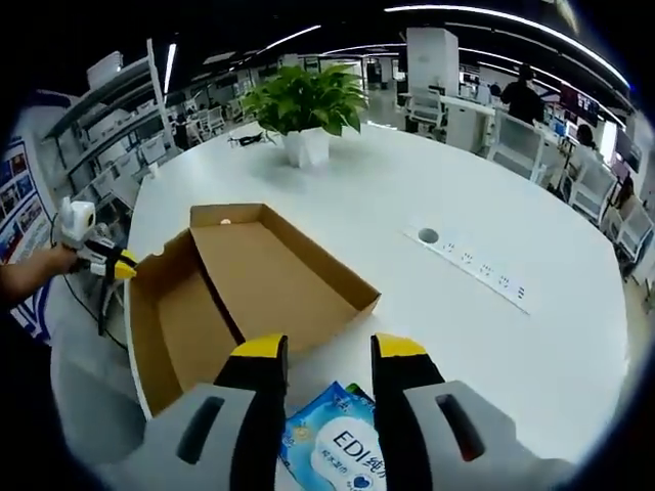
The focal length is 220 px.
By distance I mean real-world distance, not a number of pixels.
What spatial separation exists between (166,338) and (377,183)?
1.890 ft

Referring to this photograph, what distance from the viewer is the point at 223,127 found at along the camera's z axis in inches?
181.00

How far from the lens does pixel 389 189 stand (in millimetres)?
505

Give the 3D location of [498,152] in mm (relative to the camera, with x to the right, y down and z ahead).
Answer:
(1424, -746, 1268)

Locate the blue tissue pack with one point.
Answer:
[343,450]

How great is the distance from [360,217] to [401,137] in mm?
598

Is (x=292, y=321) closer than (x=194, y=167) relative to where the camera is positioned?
Yes

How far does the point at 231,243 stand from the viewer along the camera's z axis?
1.069 ft

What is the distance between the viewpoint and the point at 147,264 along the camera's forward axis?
0.286m

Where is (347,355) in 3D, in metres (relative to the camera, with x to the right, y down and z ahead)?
(0.024, 0.142, 0.244)

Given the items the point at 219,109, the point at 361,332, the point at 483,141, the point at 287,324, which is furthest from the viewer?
the point at 219,109

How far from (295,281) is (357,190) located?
308mm

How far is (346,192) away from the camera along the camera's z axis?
1.681ft

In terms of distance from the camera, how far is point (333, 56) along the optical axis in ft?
14.809

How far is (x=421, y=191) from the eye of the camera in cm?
48.9

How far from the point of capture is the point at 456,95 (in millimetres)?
3744

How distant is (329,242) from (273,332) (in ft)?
0.726

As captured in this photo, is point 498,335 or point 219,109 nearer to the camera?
point 498,335
